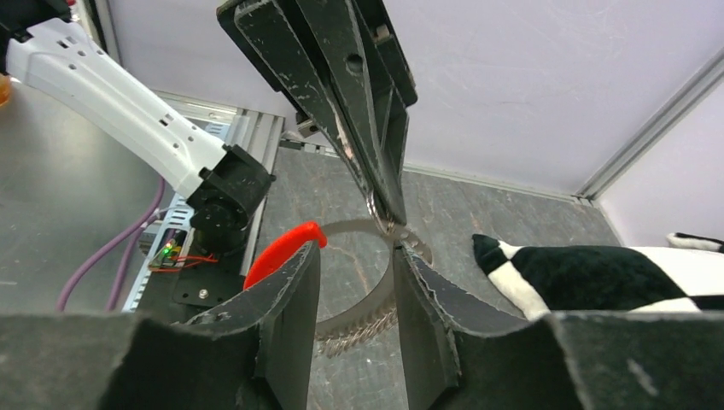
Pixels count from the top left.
> i need the depth for point x=413, y=162
Use centimetres. A rough figure will do. Spell it out.
eighty-one centimetres
> i need the depth for point x=651, y=168
Use centimetres. A rough figure will do. Spell it out.
seventy-four centimetres
> i need the depth for point x=350, y=105
Use centimetres. A rough figure will do. Spell it out.
seventeen centimetres
> i need the depth for point x=466, y=108
Use centimetres. A rough figure will do. Spell it out.
seventy-one centimetres
> i need the depth for point x=641, y=169
Use centimetres. A rough figure will do. Spell it out.
seventy-six centimetres
> i need the depth for point x=352, y=294
Use centimetres. A rough figure will do. Spell it out.
fifty-one centimetres
